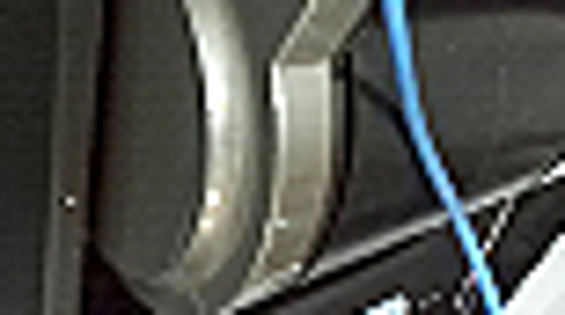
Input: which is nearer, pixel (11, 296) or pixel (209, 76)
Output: pixel (209, 76)
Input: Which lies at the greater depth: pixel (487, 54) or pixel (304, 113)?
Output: pixel (487, 54)
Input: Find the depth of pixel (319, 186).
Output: 0.154 m
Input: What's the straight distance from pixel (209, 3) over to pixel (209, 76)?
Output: 0.016 m
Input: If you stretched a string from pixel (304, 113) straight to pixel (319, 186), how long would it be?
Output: 0.019 m
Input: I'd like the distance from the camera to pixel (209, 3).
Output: 0.145 m
